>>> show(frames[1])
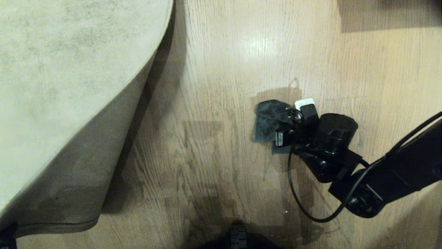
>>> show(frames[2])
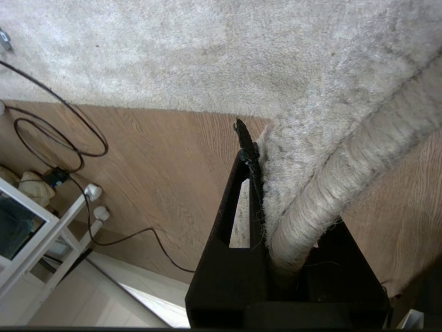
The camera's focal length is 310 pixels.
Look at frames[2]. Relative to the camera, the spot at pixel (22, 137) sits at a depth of 98cm.
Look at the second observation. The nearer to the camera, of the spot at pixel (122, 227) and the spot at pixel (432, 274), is the spot at pixel (432, 274).
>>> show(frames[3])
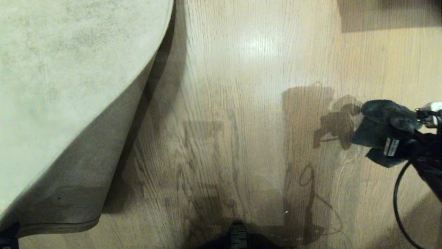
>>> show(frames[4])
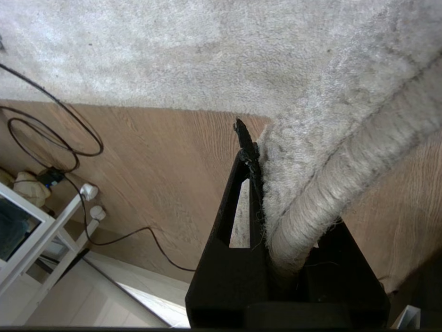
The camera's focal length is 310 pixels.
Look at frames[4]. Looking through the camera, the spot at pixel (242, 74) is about 44cm away.
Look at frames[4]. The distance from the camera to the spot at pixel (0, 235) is 117cm.
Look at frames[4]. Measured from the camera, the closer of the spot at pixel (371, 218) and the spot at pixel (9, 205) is the spot at pixel (371, 218).
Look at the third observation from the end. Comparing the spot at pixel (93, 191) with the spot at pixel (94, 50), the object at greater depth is the spot at pixel (93, 191).
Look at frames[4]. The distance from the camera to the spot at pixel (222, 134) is 57cm.
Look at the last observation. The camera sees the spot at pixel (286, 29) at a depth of 36cm.
